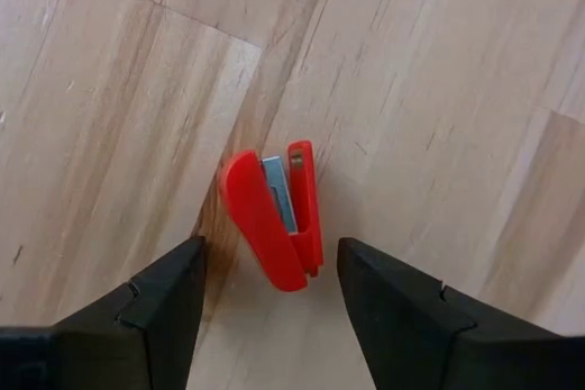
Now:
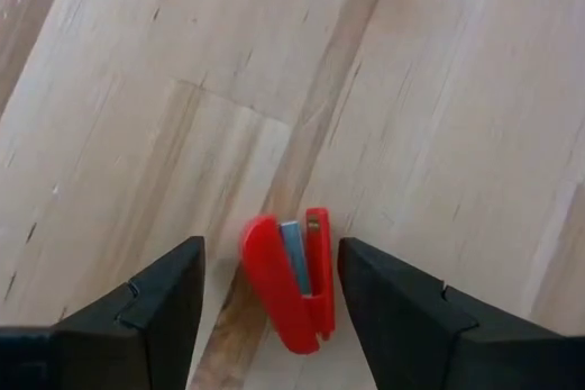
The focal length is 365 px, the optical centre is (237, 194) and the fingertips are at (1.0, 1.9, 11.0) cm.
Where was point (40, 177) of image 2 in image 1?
out of view
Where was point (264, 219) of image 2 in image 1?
[243, 155]
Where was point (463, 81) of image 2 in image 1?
out of view
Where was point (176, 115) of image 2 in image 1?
[134, 35]
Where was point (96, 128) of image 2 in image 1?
[44, 49]
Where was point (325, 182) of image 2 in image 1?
[296, 109]
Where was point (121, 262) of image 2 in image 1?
[80, 198]
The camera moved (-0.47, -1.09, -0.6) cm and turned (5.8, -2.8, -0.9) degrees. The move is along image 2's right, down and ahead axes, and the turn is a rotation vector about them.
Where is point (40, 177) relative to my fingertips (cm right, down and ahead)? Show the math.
Same point in image 1: out of view, so can't triangulate
Estimated depth ≈ 11.8 cm
Right of the camera = (x - centre x) · depth / focal length = (40 - 237) · 11.8 / 365 = -6.4 cm
Down from the camera = (y - centre y) · depth / focal length = (177 - 194) · 11.8 / 365 = -0.5 cm
Offset = (right, down, depth) - fingertips = (-6.4, -0.5, 11.8) - (1.0, 1.9, 11.0) = (-7.4, -2.4, 0.8) cm
If I closed now, would that point be between the fingertips? no
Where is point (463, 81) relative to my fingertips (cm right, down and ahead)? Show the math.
Same point in image 1: out of view, so can't triangulate
Estimated depth ≈ 13.0 cm
Right of the camera = (x - centre x) · depth / focal length = (463 - 237) · 13.0 / 365 = 8.0 cm
Down from the camera = (y - centre y) · depth / focal length = (81 - 194) · 13.0 / 365 = -4.0 cm
Offset = (right, down, depth) - fingertips = (8.0, -4.0, 13.0) - (1.0, 1.9, 11.0) = (7.0, -5.9, 2.0) cm
If I closed now, would that point be between the fingertips? no
